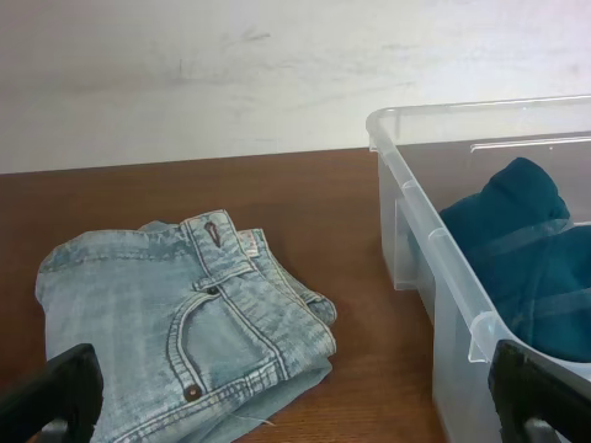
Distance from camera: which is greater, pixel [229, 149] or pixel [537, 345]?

pixel [229, 149]

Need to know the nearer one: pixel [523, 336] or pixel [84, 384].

pixel [84, 384]

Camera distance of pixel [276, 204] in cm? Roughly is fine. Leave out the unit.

49

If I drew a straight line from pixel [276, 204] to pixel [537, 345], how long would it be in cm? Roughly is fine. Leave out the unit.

33

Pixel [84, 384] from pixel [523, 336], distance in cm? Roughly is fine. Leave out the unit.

23

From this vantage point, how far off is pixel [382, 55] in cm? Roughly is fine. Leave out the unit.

55

